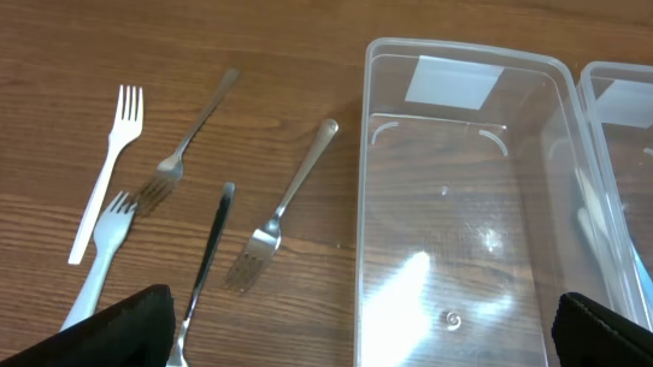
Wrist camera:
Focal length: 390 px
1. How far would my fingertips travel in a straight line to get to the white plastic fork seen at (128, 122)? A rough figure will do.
0.38 meters.
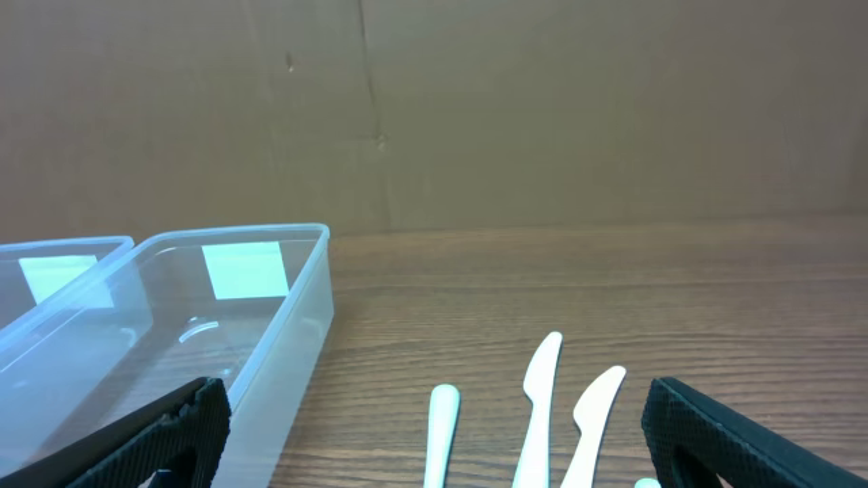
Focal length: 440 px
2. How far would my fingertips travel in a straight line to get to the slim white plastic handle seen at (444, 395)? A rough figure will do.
0.27 meters.
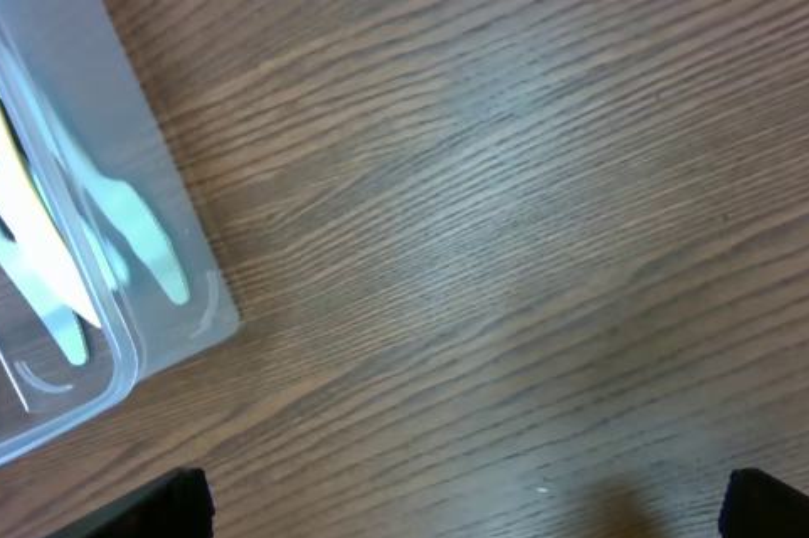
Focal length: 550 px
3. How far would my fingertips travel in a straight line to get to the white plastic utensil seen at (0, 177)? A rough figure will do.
0.35 meters.
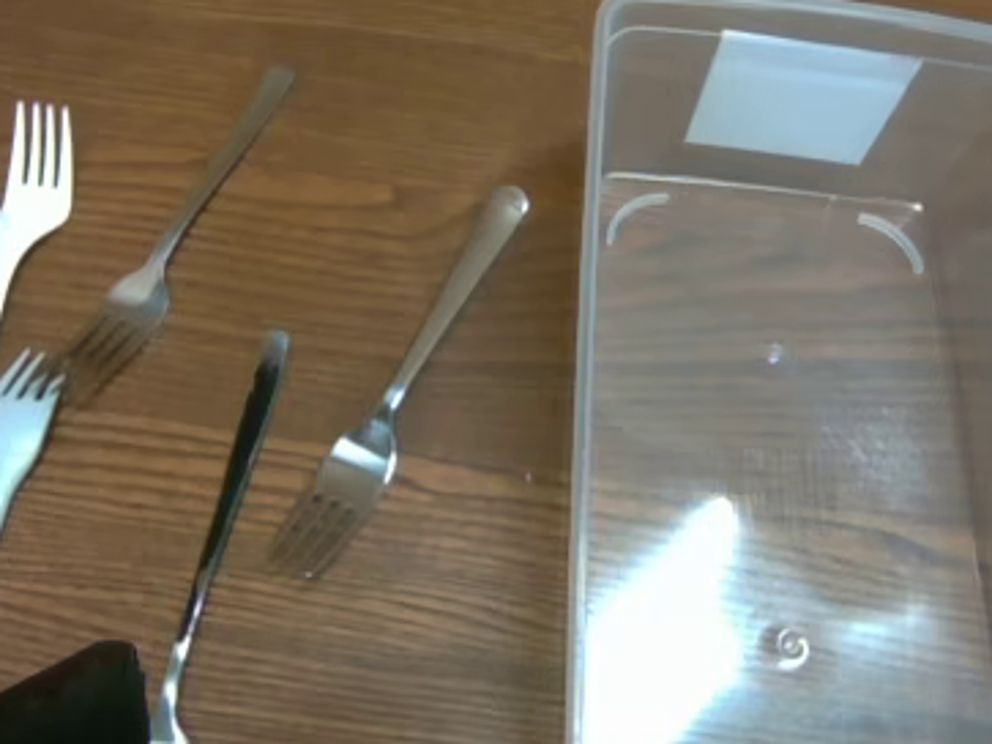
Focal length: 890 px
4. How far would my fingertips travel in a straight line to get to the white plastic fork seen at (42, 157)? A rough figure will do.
0.38 meters.
